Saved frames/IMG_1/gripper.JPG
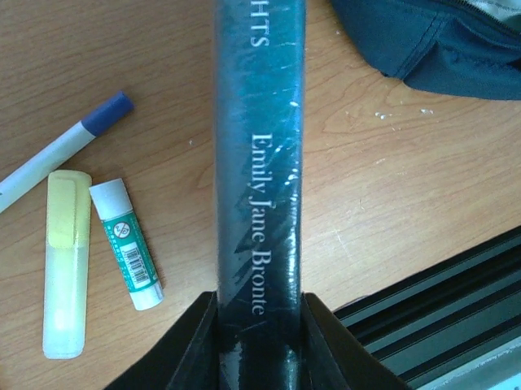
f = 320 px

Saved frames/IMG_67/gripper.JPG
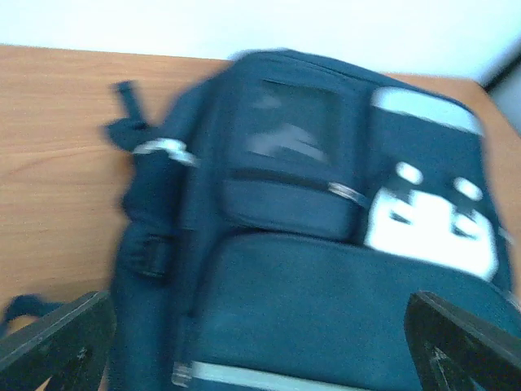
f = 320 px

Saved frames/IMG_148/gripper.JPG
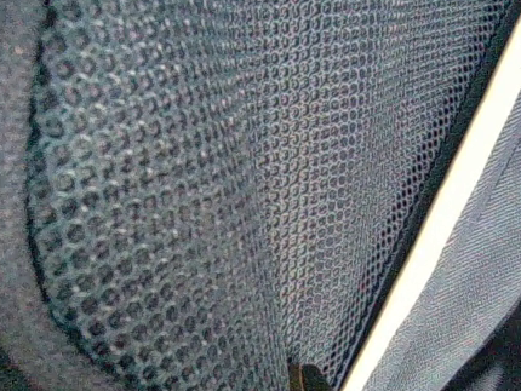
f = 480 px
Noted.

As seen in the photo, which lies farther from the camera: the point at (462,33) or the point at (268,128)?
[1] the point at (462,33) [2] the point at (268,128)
[1]
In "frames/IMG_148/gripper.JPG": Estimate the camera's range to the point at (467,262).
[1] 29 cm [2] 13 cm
[2]
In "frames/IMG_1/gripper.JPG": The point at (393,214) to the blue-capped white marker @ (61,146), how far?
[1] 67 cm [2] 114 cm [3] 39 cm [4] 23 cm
[4]
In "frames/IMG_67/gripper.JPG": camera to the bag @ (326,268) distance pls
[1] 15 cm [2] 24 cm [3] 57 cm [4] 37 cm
[2]
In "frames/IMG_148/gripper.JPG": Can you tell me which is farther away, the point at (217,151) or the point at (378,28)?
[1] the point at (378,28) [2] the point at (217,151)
[1]
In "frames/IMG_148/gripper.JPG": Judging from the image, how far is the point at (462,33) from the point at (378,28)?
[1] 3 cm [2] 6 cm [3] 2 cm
[1]
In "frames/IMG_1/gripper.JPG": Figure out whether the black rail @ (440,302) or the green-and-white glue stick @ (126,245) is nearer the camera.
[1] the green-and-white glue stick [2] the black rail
[1]
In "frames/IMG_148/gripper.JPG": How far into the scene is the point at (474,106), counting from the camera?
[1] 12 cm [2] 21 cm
[1]
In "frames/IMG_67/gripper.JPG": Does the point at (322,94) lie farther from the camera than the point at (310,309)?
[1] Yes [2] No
[1]
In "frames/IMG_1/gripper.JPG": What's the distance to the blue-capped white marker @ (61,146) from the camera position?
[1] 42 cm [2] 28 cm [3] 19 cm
[3]
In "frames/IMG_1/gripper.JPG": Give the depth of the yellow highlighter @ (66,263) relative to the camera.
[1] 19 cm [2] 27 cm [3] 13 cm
[1]
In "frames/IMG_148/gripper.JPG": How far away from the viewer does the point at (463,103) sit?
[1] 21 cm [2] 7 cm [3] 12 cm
[3]
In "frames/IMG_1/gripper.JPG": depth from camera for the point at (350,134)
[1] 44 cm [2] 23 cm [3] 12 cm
[2]
